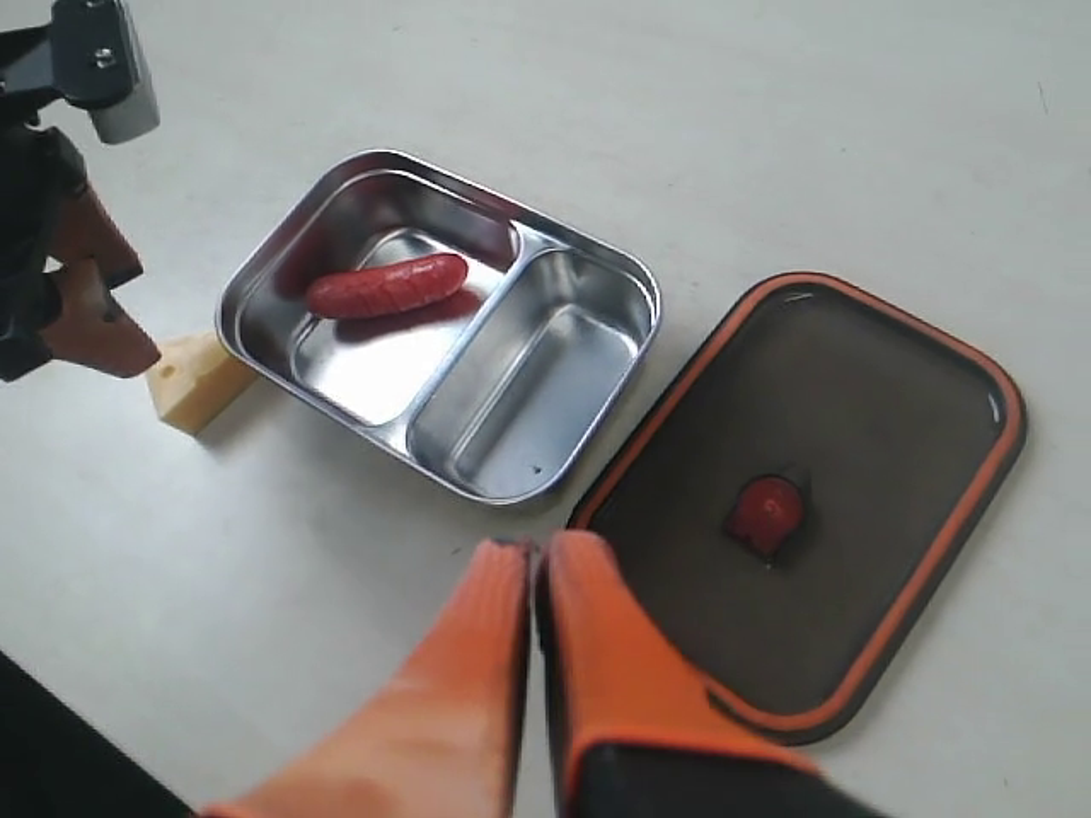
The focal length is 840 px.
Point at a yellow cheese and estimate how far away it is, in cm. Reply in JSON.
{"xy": [195, 379], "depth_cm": 47.1}
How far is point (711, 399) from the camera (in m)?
0.44
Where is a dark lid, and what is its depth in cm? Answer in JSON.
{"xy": [786, 510], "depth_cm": 39.9}
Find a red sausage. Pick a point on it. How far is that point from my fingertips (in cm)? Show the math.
Where the fingertips would meet: at (539, 596), depth ~ 12.0 cm
Red sausage: at (406, 285), depth ~ 48.3 cm
Forward = object depth - fingertip depth = 48.3 - 12.0 = 36.3 cm
Right of the fingertips ~ -7.8 cm
Down from the fingertips ~ -8.2 cm
Total distance = sqrt(forward**2 + right**2 + down**2) = sqrt(36.3**2 + (-7.8)**2 + (-8.2)**2) = 38.0 cm
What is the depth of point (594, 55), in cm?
57.6
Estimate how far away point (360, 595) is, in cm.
43.4
